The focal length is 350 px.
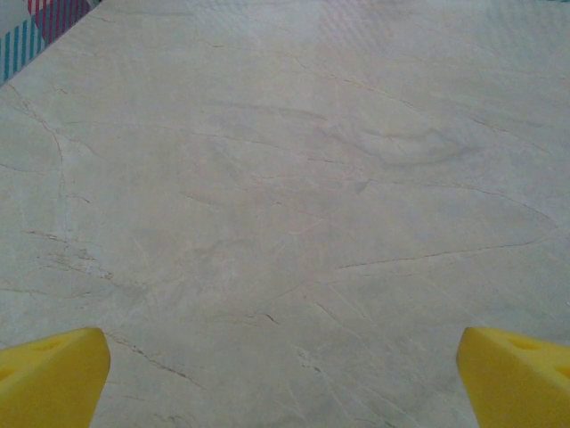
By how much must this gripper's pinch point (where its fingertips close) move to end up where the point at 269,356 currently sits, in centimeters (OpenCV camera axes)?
(-0.5, 2.1, 4.6)

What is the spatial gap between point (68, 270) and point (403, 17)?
0.335m

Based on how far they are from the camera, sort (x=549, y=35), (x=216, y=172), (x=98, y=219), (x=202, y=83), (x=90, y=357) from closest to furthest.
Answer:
(x=90, y=357) → (x=98, y=219) → (x=216, y=172) → (x=202, y=83) → (x=549, y=35)

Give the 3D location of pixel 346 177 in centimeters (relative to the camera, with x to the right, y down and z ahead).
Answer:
(3.8, -2.1, 19.7)

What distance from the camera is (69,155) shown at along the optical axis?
0.205 meters

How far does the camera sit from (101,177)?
194 mm

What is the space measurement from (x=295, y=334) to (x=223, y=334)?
3.0 cm

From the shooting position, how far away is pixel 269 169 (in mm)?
200

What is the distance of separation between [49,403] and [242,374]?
0.246 feet

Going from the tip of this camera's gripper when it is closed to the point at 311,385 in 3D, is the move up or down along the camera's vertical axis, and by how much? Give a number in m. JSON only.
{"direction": "down", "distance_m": 0.030}

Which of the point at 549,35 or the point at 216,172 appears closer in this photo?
the point at 216,172

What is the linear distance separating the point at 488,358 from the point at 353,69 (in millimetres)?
234

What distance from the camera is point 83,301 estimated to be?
151 mm

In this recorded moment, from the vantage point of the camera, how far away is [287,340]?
0.143 metres

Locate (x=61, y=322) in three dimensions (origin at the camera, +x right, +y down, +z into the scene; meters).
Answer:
(-0.092, 0.045, 0.146)

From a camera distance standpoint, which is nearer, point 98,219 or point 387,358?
point 387,358

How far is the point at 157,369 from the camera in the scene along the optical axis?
5.33 inches

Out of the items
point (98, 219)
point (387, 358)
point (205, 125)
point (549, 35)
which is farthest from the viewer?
point (549, 35)

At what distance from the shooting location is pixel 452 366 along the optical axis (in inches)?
5.40

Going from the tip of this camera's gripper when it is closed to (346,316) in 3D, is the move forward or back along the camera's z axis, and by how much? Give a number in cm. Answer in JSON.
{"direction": "forward", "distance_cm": 5.6}

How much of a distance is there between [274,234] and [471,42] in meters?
0.256

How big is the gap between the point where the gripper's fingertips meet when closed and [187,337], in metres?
0.065

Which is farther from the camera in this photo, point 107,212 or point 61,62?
point 61,62

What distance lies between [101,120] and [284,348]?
0.602 ft

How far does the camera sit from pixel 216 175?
0.197 m

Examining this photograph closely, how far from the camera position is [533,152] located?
0.212 meters

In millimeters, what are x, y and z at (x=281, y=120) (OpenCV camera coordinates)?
(1, -61, 226)
